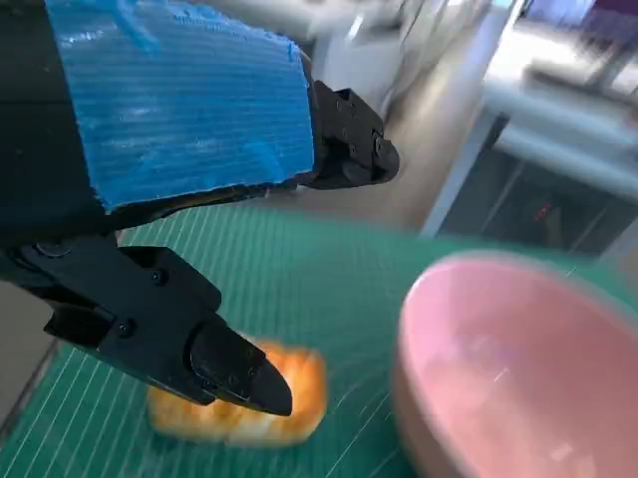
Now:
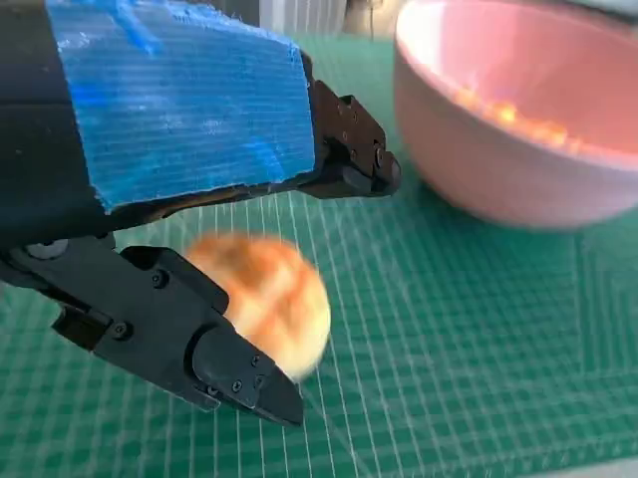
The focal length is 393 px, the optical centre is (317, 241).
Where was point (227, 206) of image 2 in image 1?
[208, 446]
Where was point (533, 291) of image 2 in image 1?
out of view
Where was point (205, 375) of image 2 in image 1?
on the gripper
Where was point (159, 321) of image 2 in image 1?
on the gripper
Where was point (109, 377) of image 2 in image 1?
out of view
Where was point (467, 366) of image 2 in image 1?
out of view
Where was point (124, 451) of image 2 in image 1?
out of view
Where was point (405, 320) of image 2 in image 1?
out of view
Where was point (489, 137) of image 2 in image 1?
out of view
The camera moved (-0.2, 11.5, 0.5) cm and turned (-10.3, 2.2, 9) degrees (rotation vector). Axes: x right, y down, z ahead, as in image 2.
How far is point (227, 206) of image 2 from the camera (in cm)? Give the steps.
In image 1: (208, 446)
Lens distortion: small
With the camera's turn undone = (208, 446) rotated by (10.3, -2.2, -9) degrees = (227, 379)
Disparity in y = 379 - 206 = 173 px
Pixels from centre = 379 - 241 = 138 px
Depth = (focal length * move down - pixels from centre * move ahead) / disparity = (393 * 11.5 - 138 * 0.5) / 173 = (4519.5 - 69) / 173 = 4450.5 / 173 = 25.7 cm
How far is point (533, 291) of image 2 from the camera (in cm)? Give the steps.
In image 1: out of view, so can't triangulate
Depth: about 23.8 cm
